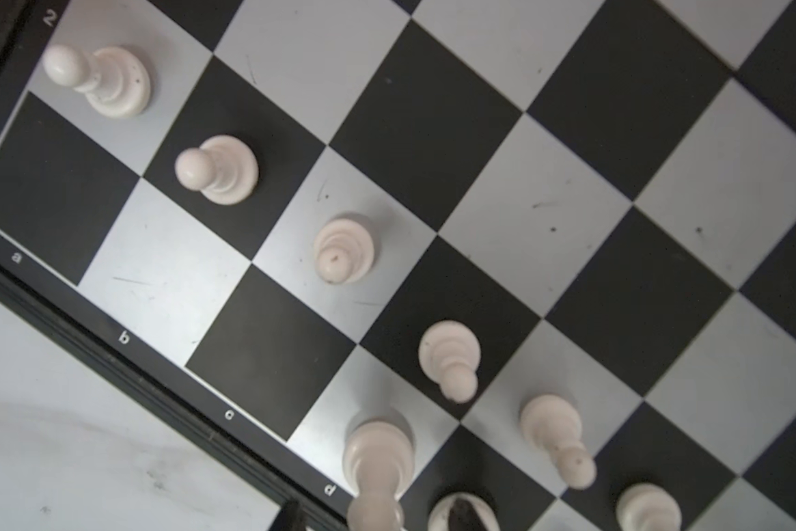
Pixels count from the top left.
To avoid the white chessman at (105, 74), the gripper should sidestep right.
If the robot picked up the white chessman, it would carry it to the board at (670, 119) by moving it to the right in the frame.
